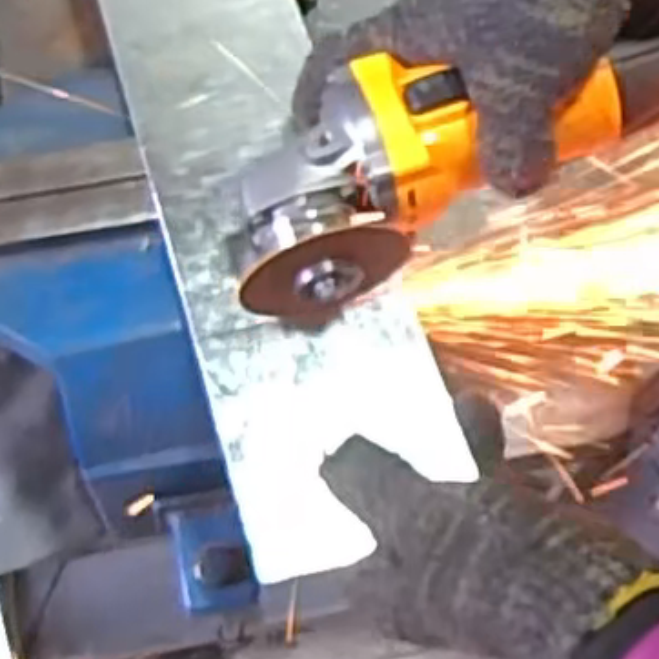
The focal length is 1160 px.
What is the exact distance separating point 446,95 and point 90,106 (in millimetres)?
199

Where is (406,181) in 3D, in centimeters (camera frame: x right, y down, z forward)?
(3.2, -6.2, 48.6)

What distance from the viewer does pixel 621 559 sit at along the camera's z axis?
43.8cm

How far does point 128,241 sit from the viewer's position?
549 mm

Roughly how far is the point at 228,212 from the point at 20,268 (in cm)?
10.3

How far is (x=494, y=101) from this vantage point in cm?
47.0

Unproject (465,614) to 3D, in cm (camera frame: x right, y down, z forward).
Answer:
(5.0, 10.6, 44.8)

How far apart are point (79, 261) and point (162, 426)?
3.59 inches

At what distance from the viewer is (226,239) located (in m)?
0.542

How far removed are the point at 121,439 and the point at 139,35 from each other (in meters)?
0.207

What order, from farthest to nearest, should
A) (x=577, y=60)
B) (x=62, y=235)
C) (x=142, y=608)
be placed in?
1. (x=142, y=608)
2. (x=62, y=235)
3. (x=577, y=60)

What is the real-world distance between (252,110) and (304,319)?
0.114 m

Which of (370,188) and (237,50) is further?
(237,50)

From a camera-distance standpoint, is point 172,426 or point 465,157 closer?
point 465,157

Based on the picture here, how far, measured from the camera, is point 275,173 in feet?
1.617

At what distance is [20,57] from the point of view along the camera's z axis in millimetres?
662

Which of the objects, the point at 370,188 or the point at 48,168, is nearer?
the point at 370,188

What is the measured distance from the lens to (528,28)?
1.504 feet

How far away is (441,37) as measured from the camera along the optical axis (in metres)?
0.488

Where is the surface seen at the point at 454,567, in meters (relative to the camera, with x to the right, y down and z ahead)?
(0.045, 0.088, 0.444)

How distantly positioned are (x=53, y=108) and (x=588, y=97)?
0.869 ft

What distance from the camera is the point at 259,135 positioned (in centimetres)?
56.3

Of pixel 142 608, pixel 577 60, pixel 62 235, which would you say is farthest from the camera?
pixel 142 608
